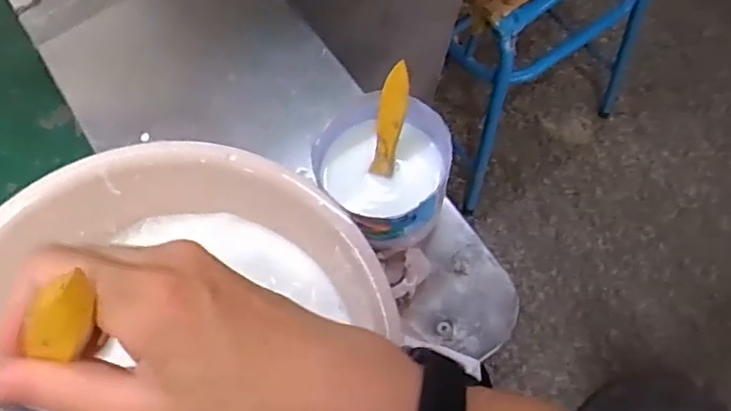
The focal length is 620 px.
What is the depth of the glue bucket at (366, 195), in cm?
49.9
